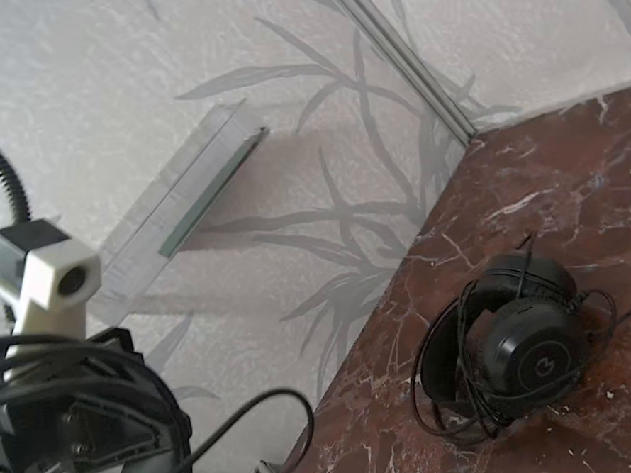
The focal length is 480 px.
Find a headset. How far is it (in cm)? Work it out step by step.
Position in the image: (493, 378)
Edge pixels: (486, 267), (585, 368)
Apparent size = √((585 - 486)² + (368 - 267)²) = 141 px
Real size ≈ 13.4 cm
Distance from the camera = focal length · real size / apparent size = 480 · 13.4 / 141 = 45.6 cm
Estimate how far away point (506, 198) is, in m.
0.745
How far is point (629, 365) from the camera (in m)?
0.441
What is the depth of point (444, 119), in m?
0.987
